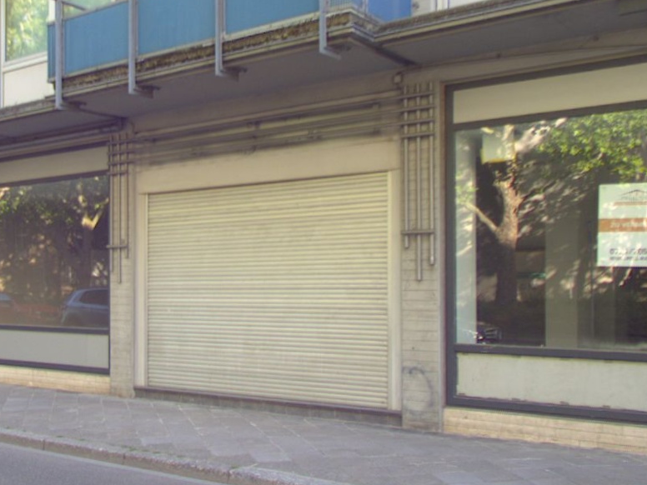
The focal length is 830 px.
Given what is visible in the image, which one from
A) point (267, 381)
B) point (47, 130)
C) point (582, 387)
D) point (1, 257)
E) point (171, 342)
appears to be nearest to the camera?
point (582, 387)

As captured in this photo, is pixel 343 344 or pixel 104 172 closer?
pixel 343 344

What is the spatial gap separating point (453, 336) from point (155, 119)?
4427mm

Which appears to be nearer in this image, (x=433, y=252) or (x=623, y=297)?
(x=433, y=252)

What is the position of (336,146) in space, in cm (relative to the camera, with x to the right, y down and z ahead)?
(11, -100, 928)

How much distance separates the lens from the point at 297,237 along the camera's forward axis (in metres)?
9.44

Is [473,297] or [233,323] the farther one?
[233,323]

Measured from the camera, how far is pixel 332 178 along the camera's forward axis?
9.35 meters

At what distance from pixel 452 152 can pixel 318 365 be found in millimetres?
2564

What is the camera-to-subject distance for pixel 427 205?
866 cm

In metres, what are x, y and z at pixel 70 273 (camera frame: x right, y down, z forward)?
(-6.29, 0.74, 20.19)

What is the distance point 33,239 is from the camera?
19.1 meters

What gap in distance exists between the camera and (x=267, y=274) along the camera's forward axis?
9644mm

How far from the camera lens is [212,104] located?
392 inches

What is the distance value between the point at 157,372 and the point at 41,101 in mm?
3649

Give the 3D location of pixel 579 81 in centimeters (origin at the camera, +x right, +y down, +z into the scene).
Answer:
(219, -138, 821)

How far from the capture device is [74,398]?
34.3ft

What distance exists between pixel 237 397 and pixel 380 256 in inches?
91.8

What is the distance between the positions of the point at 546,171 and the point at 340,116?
5367 millimetres

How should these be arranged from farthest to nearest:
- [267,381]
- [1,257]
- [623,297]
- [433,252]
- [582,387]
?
[1,257]
[623,297]
[267,381]
[433,252]
[582,387]

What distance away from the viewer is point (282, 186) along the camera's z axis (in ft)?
31.5

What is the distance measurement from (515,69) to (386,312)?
2574 mm

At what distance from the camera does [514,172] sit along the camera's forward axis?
1513cm
